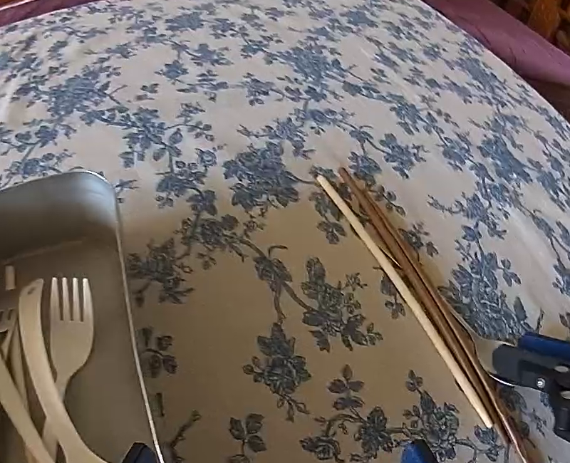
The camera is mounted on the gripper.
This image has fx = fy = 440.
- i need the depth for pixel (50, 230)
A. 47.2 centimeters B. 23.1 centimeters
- B
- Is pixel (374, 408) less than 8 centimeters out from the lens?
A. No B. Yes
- A
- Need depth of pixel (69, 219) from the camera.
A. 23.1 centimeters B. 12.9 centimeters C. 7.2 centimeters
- A
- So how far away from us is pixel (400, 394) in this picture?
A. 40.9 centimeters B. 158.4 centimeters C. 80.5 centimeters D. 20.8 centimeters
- D
